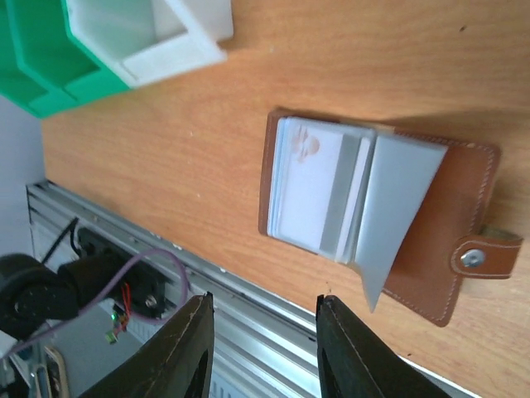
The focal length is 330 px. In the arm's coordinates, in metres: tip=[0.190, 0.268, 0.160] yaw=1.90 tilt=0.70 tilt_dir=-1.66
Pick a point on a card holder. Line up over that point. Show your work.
Card holder: pixel (483, 248)
Going straight down, the gripper lands at: (389, 227)
Error right in the picture ≈ 0.046 m
Error up in the picture ≈ 0.001 m
Picture right, in the arm's axes = (cos(yaw), sin(yaw)) = (cos(1.90), sin(1.90)) = (-0.323, 0.946)
Picture up, in the arm's axes = (-sin(yaw), cos(yaw)) = (-0.946, -0.323)
Move = error right × picture right + error up × picture up = 0.046 × (-0.323, 0.946) + 0.001 × (-0.946, -0.323) = (-0.016, 0.043) m
Goal = tip + move = (0.190, 0.268) + (-0.016, 0.043) = (0.174, 0.311) m
Length of the move = √((-0.016)² + 0.043²) = 0.046 m
Lined up already (within 0.02 m)? 0.046 ≥ 0.02, so no
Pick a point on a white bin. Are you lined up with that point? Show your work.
White bin: pixel (142, 37)
Going straight down, the gripper lands at: (389, 227)
Error right in the picture ≈ -0.239 m
Error up in the picture ≈ 0.143 m
Picture right, in the arm's axes = (cos(yaw), sin(yaw)) = (cos(1.90), sin(1.90)) = (-0.323, 0.946)
Picture up, in the arm's axes = (-sin(yaw), cos(yaw)) = (-0.946, -0.323)
Move = error right × picture right + error up × picture up = -0.239 × (-0.323, 0.946) + 0.143 × (-0.946, -0.323) = (-0.058, -0.272) m
Goal = tip + move = (0.190, 0.268) + (-0.058, -0.272) = (0.132, -0.004) m
Length of the move = √((-0.058)² + (-0.272)²) = 0.278 m
Lined up (within 0.02 m)? 0.278 ≥ 0.02, so no
